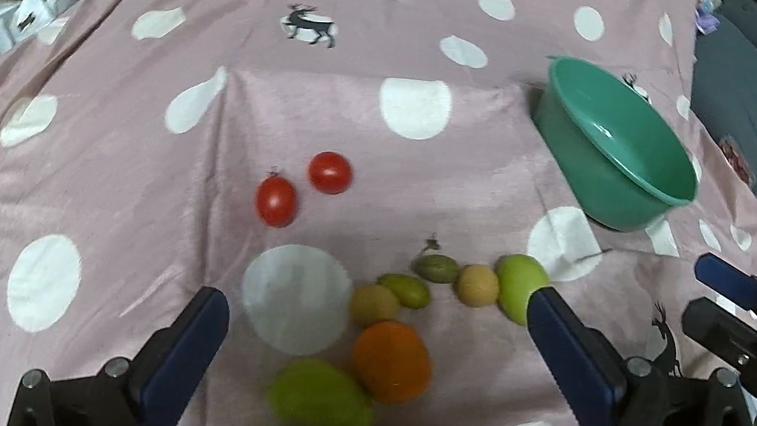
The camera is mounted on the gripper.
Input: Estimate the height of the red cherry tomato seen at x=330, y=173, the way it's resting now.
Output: Its top is 1.9 centimetres up.
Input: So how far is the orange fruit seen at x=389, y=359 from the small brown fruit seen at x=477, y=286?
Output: Around 8.1 centimetres.
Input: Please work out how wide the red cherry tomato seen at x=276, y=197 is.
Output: About 2.5 centimetres, judging by the image.
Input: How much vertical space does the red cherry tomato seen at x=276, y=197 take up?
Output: I'd say 2.3 centimetres.
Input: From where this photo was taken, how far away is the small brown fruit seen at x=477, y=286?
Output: About 21.0 centimetres from the camera.
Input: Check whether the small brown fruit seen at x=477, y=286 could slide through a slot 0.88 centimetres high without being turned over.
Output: No.
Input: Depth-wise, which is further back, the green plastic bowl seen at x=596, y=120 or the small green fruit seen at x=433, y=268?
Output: The green plastic bowl is more distant.
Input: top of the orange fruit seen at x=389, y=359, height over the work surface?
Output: Its top is 3.6 centimetres up.
